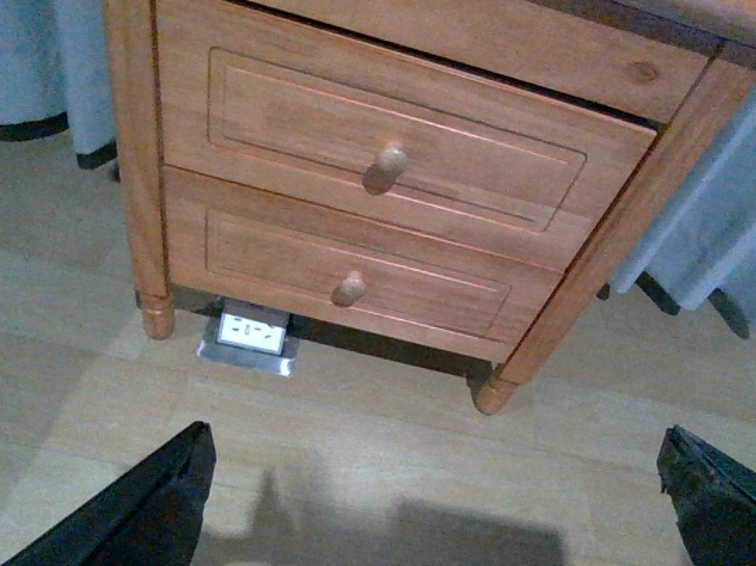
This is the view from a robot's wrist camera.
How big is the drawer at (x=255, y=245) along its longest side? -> Maybe 36 cm.
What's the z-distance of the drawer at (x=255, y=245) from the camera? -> I'd estimate 52 cm.
